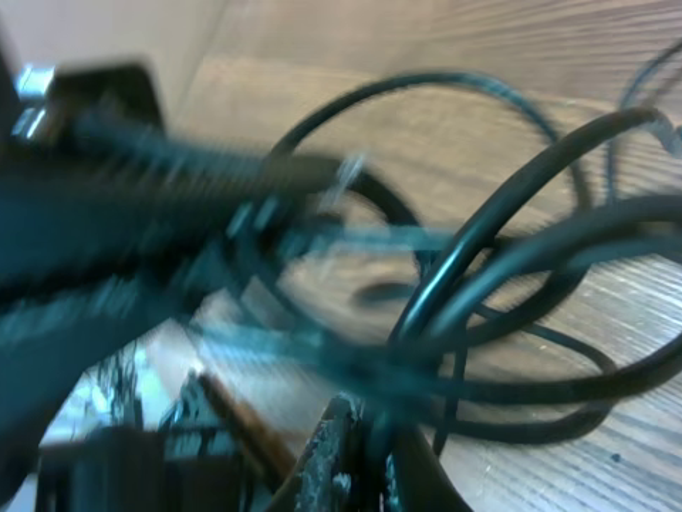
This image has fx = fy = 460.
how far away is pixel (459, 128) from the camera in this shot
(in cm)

36.6 centimetres.

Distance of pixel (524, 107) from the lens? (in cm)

32.8 centimetres.

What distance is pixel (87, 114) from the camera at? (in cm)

10.8 centimetres.

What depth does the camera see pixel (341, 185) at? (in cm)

9.4 centimetres.

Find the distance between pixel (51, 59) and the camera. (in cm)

70.1 centimetres.

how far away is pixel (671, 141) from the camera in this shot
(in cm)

24.9 centimetres.

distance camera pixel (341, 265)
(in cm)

41.9 centimetres.

